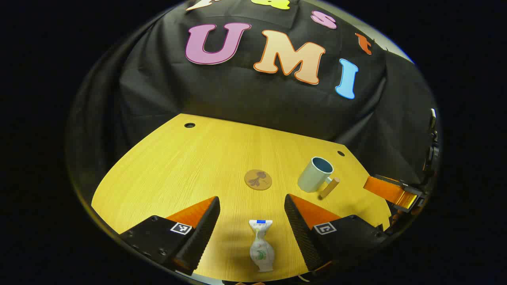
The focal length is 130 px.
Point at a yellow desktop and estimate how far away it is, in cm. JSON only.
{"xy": [190, 166], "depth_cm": 32.6}
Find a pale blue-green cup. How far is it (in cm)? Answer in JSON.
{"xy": [315, 174], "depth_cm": 28.5}
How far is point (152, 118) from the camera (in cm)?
52.7
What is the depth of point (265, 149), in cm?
49.4
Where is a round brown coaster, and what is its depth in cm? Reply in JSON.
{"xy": [258, 179], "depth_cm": 34.2}
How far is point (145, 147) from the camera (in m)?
0.33
